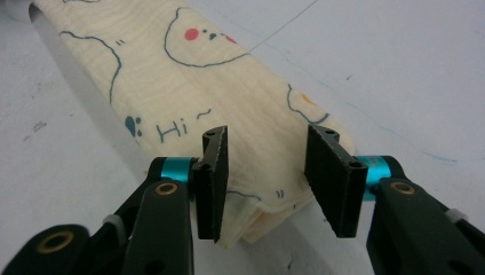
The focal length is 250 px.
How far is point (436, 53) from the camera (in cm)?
13.4
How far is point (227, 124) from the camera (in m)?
0.099
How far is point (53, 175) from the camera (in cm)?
13.5
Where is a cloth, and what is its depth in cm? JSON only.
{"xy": [217, 86], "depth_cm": 10.6}
